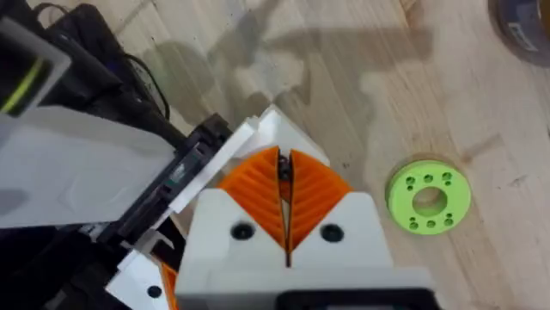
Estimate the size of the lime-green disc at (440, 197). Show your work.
Actual size ~ 9.0 cm
Edge pixels: (387, 197), (470, 197)
Apparent size = 470 - 387 = 83 px
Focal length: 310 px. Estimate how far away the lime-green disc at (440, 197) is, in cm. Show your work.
Depth = focal length * actual size / apparent size = 310 * 9.0 / 83 = 33.6 cm
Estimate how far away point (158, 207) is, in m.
0.20
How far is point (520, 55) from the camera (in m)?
0.32
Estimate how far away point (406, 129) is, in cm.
35.2
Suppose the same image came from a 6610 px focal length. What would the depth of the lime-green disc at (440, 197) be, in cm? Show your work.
Depth = focal length * actual size / apparent size = 6610 * 9.0 / 83 = 716.7 cm
